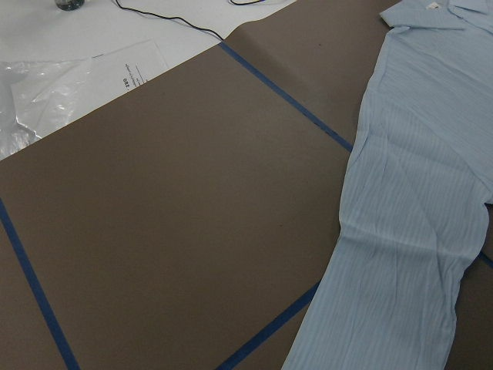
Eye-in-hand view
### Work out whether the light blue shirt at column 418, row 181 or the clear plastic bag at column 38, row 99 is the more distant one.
The clear plastic bag.

